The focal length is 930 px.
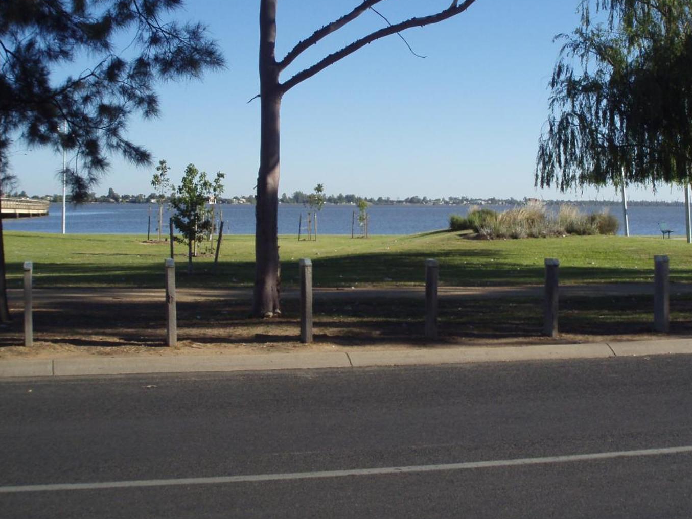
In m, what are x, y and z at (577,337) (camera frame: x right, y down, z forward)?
(3.00, 1.01, 11.99)

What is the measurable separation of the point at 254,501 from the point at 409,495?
944 millimetres

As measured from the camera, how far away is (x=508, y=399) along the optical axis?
859 centimetres

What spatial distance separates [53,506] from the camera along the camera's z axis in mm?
5715

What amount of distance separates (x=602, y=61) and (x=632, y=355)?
1605 cm

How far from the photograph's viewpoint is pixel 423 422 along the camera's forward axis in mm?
7747

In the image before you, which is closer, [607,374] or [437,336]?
[607,374]

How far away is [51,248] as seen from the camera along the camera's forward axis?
35829 mm

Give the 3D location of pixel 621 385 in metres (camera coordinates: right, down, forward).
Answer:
(2.73, 1.26, 9.19)

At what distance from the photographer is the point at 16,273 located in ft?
79.0

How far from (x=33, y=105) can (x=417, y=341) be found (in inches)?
232

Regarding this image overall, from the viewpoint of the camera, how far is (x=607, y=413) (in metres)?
7.97

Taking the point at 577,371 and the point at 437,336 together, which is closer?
the point at 577,371

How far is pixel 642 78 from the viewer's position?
2328 centimetres

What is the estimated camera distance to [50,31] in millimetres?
12041

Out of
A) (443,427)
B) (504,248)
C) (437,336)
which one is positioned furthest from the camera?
(504,248)

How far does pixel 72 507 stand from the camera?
570 centimetres

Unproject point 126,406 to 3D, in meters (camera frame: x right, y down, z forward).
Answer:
(-1.94, 1.30, 8.45)

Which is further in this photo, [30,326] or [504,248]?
[504,248]

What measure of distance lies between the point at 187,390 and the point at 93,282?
38.3 ft

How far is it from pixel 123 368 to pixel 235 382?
4.49 ft

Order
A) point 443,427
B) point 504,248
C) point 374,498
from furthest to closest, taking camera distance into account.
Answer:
point 504,248, point 443,427, point 374,498

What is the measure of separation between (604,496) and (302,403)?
3450mm
